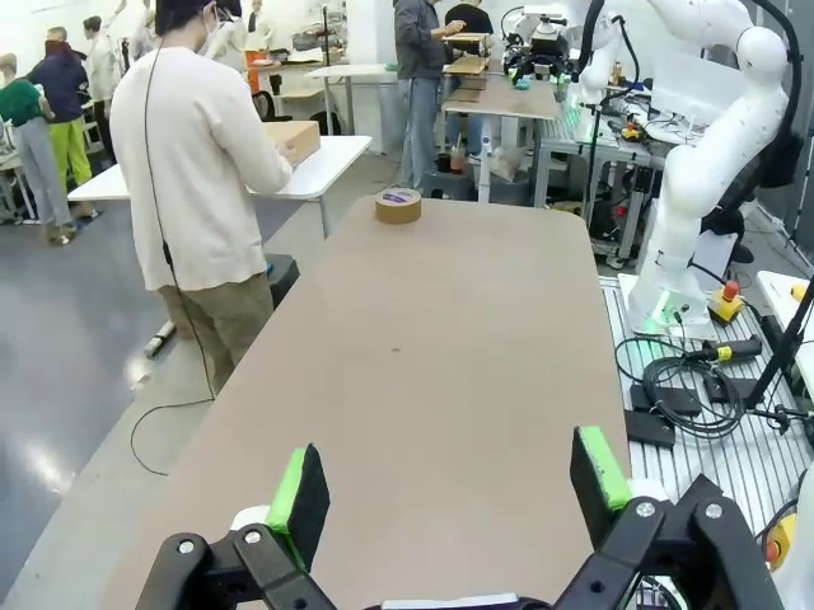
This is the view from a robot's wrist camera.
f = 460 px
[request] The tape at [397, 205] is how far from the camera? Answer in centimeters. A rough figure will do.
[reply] roughly 105 centimeters
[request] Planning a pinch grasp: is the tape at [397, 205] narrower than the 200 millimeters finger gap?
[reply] yes
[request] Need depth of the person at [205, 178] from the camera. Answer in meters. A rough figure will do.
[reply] roughly 0.99 meters
